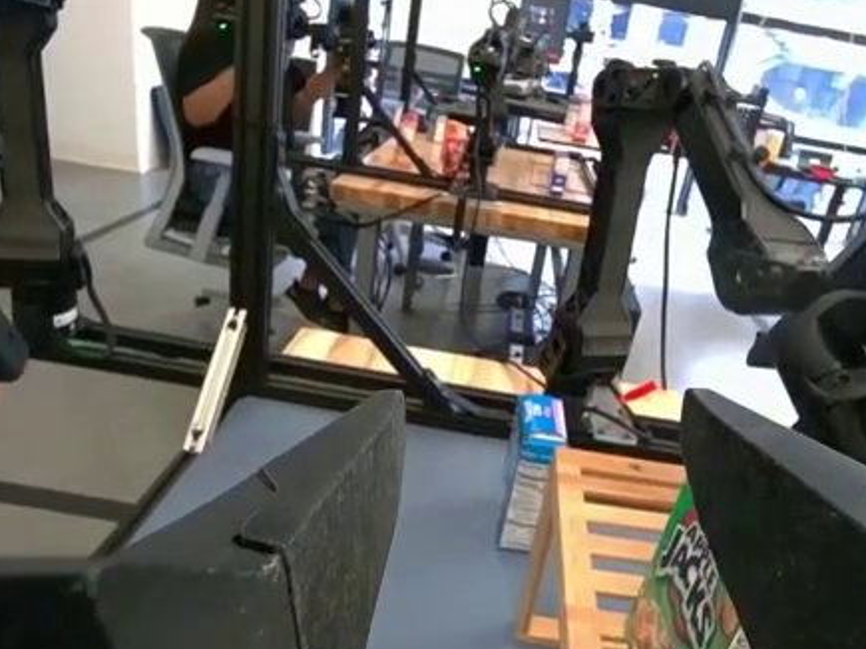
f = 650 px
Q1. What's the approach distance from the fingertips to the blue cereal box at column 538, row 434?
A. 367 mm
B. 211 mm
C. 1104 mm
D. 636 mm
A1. A

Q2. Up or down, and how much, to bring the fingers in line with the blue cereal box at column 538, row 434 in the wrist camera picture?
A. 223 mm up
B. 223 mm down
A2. B

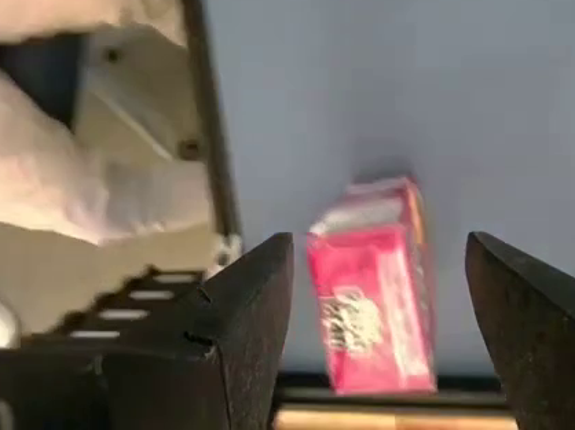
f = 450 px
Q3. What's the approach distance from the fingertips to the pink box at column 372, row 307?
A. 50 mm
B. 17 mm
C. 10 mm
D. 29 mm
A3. A

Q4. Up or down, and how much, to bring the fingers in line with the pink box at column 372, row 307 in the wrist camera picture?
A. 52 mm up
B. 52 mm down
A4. B

